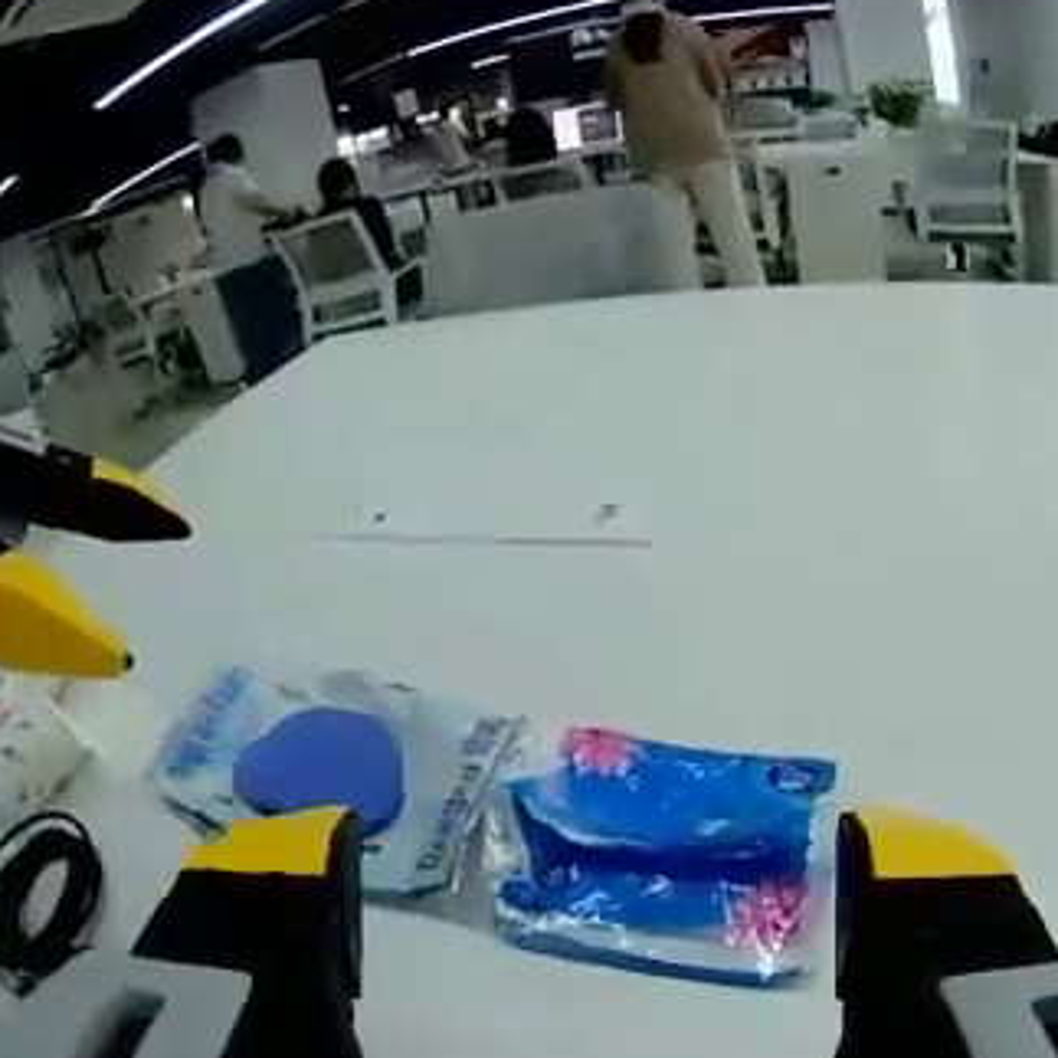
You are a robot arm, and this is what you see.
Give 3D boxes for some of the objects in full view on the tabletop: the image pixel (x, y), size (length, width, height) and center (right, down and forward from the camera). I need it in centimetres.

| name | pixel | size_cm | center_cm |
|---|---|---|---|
| clear blue plastic packet | [610, 850] | [13.6, 10.7, 3.6] | [5.1, 12.7, 25.9] |

